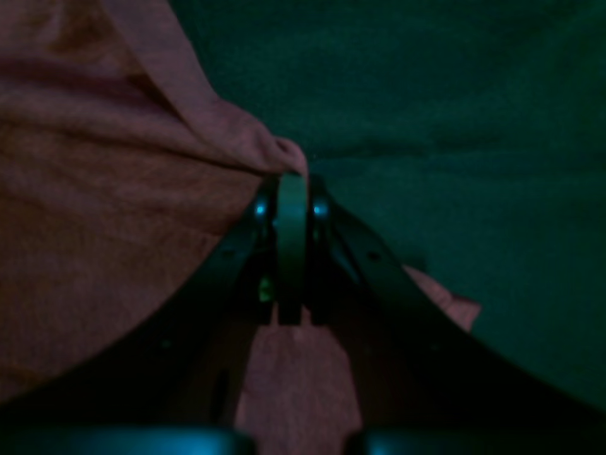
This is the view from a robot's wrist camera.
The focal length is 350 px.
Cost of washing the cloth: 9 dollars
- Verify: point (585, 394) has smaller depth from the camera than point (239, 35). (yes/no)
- no
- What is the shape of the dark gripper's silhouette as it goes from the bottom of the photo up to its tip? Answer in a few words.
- Tapered, narrowing toward the tip
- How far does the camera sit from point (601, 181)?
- approximately 18.4 cm
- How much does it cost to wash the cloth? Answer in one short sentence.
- Washing the cloth costs 9 dollars.
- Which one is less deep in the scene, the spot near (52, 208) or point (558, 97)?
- the spot near (52, 208)
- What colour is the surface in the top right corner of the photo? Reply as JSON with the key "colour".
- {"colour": "dark green"}
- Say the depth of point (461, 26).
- approximately 16.7 cm
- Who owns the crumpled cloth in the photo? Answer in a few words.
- Can't tell from the photo
